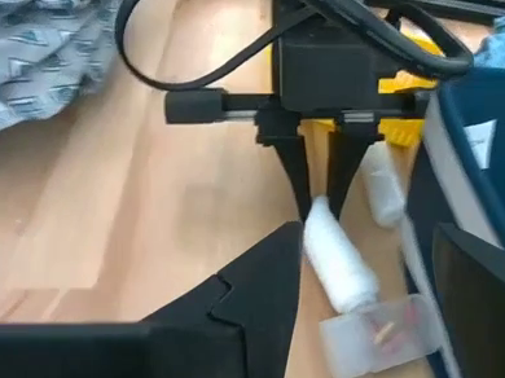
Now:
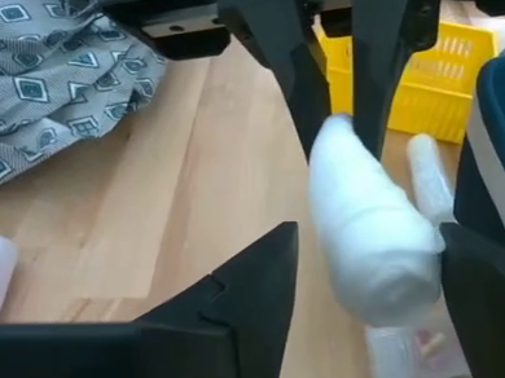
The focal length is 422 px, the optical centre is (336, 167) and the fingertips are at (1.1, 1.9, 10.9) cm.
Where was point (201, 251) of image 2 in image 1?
[153, 244]
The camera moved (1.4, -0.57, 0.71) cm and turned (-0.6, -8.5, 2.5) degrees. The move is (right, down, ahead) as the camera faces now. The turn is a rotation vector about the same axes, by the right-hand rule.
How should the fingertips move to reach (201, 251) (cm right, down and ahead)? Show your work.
In image 1: (153, 244)
Lens distortion: small
Without the rotation = (153, 244) rotated by (0.6, 8.5, -2.5) degrees = (227, 242)
Shift in x = 227 − 201 = 26 px
Pixels from centre = 227 − 336 = -109 px
Depth = (focal length × move right − pixels from centre × move ahead) / shift = (422 × 1.4 − (-109) × 0.71) / 26 = (590.8 − (-77.39)) / 26 = 668.19 / 26 = 25.7 cm
Right of the camera = (x − centre x) × depth / focal length = (201 − 336) × 25.7 / 422 = -8.2 cm
Down from the camera = (y − centre y) × depth / focal length = (251 − 167) × 25.7 / 422 = 5.1 cm
Offset = (right, down, depth) − fingertips = (-8.2, 5.1, 25.7) − (1.1, 1.9, 10.9) = (-9.3, 3.2, 14.8) cm
Would the fingertips close on that exact spot? no
